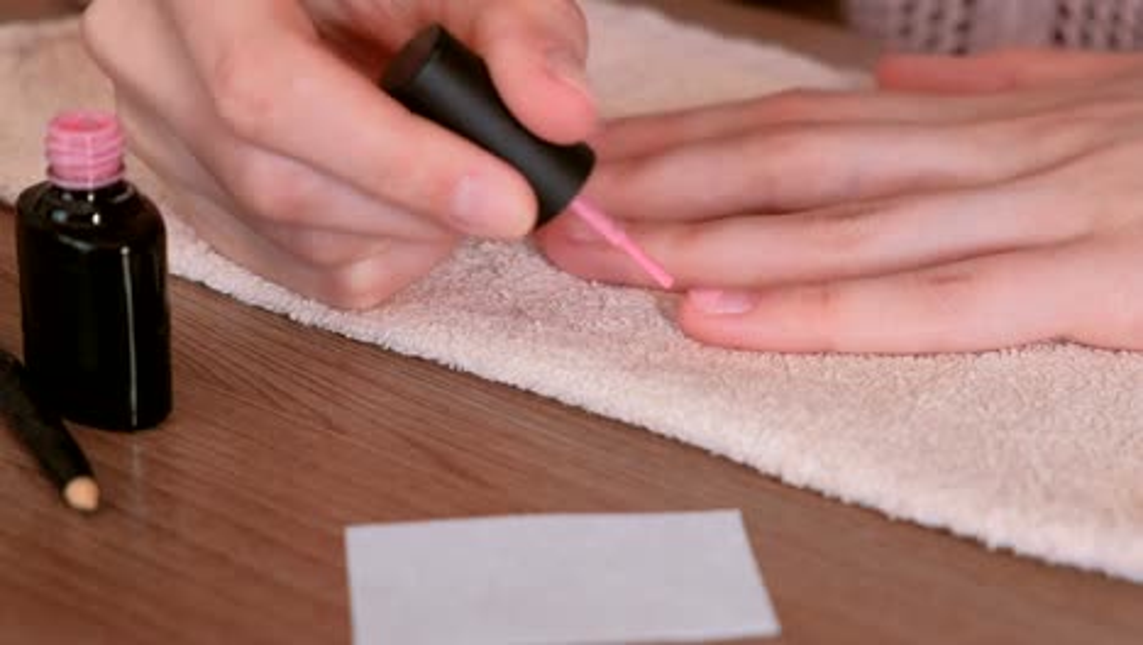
> How far is the surface at (194, 404) away from the surface at (116, 304)? Roughly is fine. Tell me briefly.
Just about 0.04 m.
> Please report the distance between the lens and the surface at (116, 304). Roughly is fine. Tell me briefly.
About 0.45 m from the camera.
> How far off is the black bottle with pink cap near (94, 282) from the surface at (152, 450)? Roughly is fine. Tell me briefly.
Looks like 0.04 m.
> Is the surface at (194, 404) more than 0.64 m from where the picture was taken? (Y/N)
N
